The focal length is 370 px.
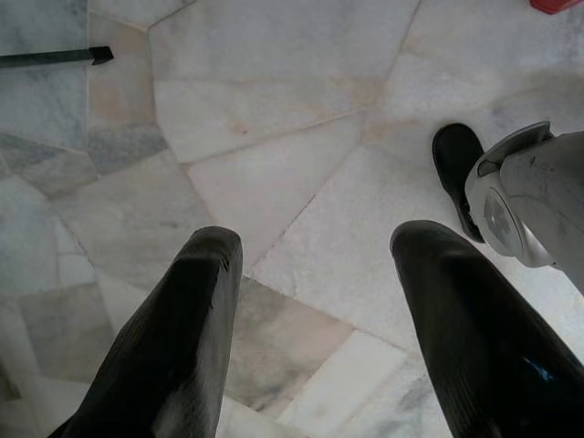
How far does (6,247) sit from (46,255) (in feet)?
0.371

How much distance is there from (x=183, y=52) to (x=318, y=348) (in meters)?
0.599

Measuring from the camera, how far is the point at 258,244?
70.2 centimetres

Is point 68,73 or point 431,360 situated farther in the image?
point 68,73

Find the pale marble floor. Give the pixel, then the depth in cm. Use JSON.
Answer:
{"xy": [275, 119], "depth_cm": 63.3}

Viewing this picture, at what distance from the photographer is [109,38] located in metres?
0.649

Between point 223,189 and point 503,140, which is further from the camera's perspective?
point 223,189

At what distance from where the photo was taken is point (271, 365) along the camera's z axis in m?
0.779

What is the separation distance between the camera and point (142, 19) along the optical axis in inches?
24.66

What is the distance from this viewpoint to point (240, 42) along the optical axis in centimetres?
60.7

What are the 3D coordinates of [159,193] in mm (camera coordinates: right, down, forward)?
(-264, -48, 719)

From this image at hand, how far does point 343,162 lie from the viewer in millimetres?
631

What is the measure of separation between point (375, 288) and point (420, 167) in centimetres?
23.0

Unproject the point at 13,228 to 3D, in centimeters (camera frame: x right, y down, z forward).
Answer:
(-64.3, 2.2, 84.4)

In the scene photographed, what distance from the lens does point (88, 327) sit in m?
0.880

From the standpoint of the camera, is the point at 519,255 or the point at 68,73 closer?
the point at 519,255

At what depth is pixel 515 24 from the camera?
534 mm

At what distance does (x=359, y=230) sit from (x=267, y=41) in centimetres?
34.9
